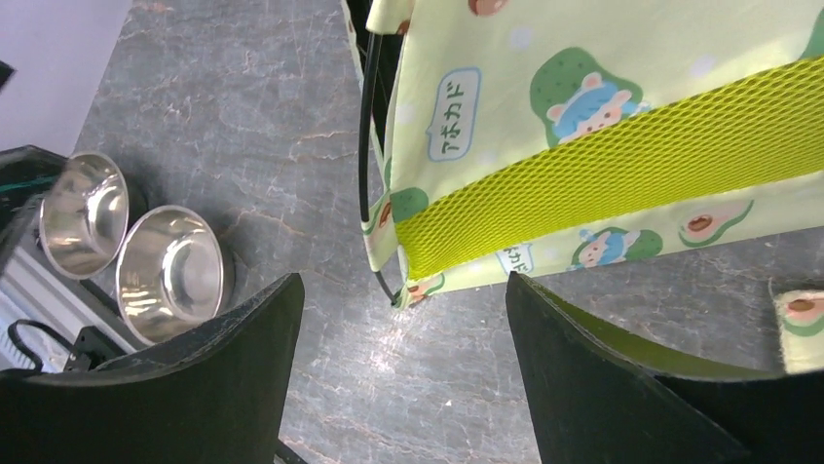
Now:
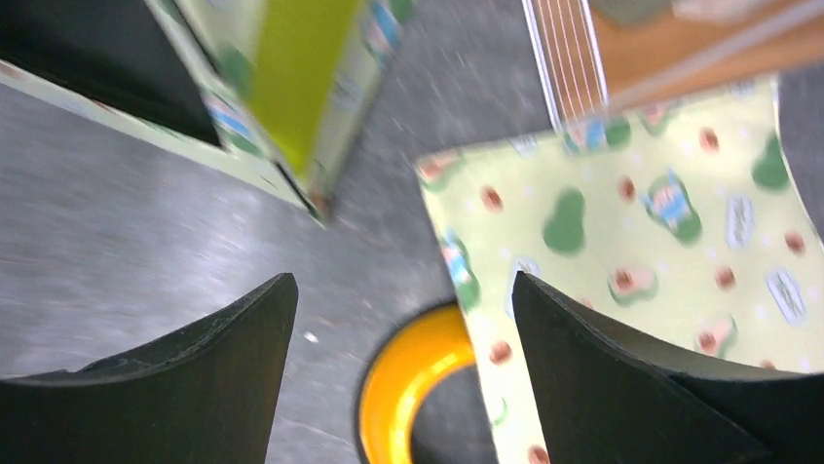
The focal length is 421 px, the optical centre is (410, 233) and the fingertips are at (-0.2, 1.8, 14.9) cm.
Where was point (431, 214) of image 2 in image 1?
[788, 362]
